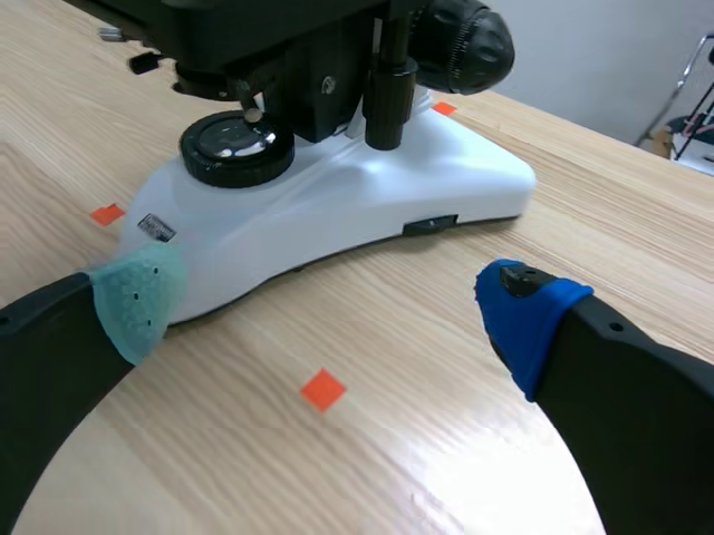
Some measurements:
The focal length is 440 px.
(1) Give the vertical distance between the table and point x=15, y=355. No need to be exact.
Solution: About 0.16 m.
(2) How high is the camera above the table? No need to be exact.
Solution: About 0.23 m.
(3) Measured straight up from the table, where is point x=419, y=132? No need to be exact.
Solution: About 0.06 m.
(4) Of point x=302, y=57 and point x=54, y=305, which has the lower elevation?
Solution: Point x=302, y=57.
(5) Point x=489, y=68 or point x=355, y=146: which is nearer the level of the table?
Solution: Point x=355, y=146.
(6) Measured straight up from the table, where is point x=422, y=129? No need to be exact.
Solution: About 0.06 m.
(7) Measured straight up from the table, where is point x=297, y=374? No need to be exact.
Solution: About 0.00 m.
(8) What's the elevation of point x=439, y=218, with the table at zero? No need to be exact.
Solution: About 0.02 m.
